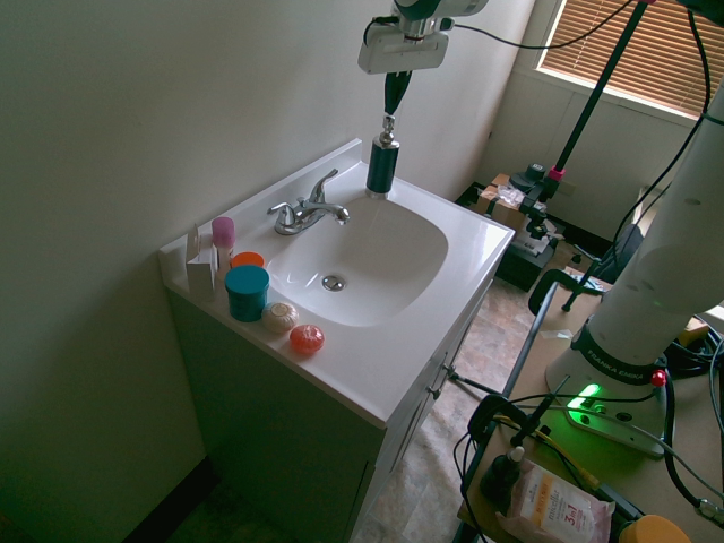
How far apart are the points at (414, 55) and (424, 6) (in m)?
0.210
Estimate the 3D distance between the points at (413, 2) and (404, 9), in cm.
2.2
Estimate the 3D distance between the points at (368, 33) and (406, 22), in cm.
7.3
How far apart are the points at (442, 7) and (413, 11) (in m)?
0.047
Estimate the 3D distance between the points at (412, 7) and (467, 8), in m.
0.111
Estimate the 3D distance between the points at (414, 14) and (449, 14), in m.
0.071
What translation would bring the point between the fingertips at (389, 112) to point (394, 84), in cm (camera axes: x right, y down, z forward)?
0.5, -3.6, -6.2
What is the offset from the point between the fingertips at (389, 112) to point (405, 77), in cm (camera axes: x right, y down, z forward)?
2.9, -5.2, -5.7
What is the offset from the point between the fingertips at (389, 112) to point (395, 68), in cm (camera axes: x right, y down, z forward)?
0.5, -5.2, -9.8
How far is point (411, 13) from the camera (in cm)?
69.3
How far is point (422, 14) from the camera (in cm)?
68.8
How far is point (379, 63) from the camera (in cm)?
84.6
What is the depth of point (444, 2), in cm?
68.2
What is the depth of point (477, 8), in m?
0.745
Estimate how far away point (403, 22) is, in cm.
81.0
